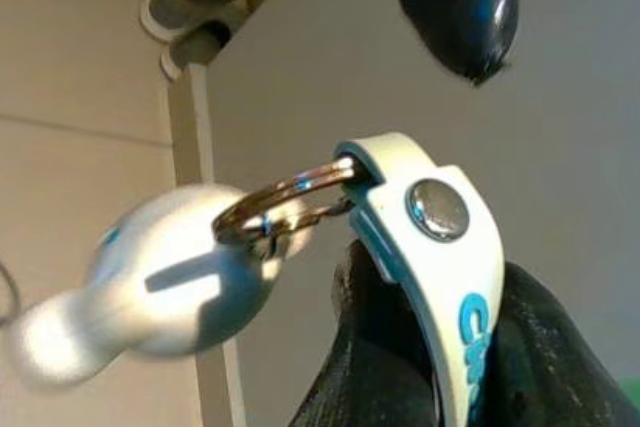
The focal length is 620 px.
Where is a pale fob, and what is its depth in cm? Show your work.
Location: (170, 292)
Opposite edges: (102, 240), (184, 355)
Span in pixels = sqrt((184 - 102)^2 + (355 - 240)^2) = 141 px
True span: about 2.1 cm
Distance = focal length * true span / span in pixels = 620 * 2.1 / 141 = 9.2 cm
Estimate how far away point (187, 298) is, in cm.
8.6
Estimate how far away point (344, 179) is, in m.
0.077
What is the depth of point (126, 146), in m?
1.011
